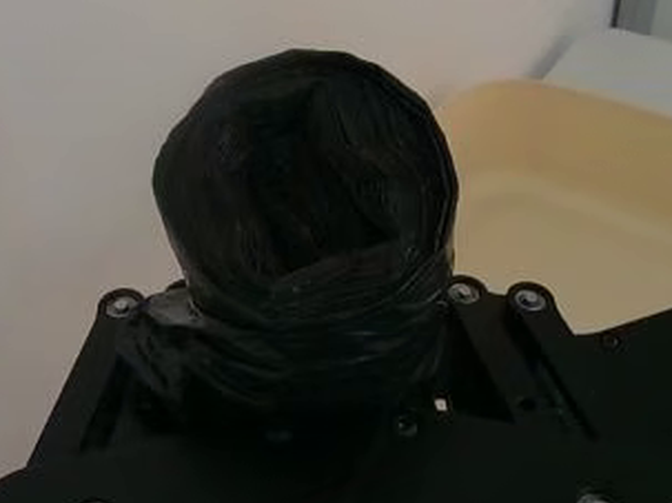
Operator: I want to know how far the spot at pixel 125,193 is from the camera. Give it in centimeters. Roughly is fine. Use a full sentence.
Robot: The spot at pixel 125,193 lies at roughly 33 cm from the camera.
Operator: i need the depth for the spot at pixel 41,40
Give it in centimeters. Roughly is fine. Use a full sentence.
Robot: Relative to the camera, the spot at pixel 41,40 sits at a depth of 27 cm.
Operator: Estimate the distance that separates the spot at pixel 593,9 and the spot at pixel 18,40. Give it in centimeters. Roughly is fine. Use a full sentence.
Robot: The spot at pixel 593,9 and the spot at pixel 18,40 sit about 63 cm from each other.
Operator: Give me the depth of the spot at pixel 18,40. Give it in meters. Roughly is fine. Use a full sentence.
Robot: In camera coordinates, the spot at pixel 18,40 has a depth of 0.26 m.
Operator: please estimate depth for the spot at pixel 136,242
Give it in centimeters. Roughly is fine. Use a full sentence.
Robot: From the viewpoint of this photo, the spot at pixel 136,242 is 35 cm away.
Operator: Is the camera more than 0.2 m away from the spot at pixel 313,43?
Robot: yes
